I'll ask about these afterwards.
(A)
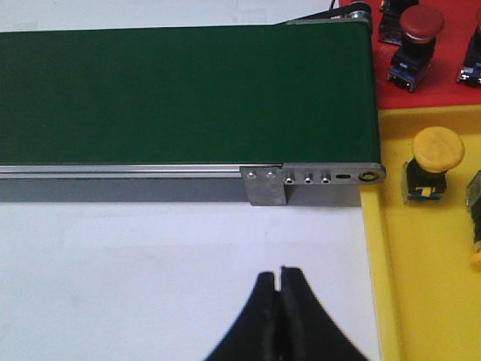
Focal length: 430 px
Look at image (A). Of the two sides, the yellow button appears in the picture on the right.
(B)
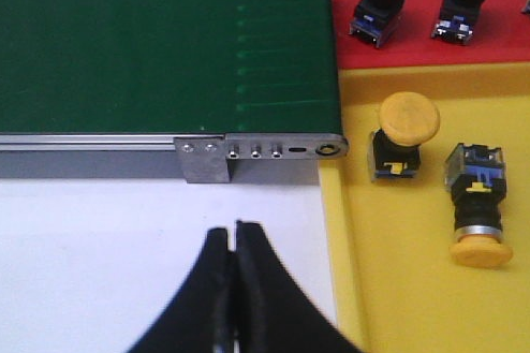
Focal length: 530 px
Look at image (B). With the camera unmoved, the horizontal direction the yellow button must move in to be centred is left.
